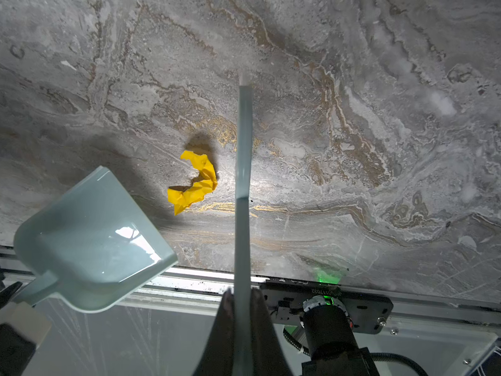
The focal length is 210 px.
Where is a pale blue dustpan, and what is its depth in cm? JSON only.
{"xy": [92, 247], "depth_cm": 23.9}
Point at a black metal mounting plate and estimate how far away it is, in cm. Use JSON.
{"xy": [286, 295], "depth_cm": 31.5}
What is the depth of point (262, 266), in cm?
30.7
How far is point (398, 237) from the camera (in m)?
0.275
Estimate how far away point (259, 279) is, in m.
0.316
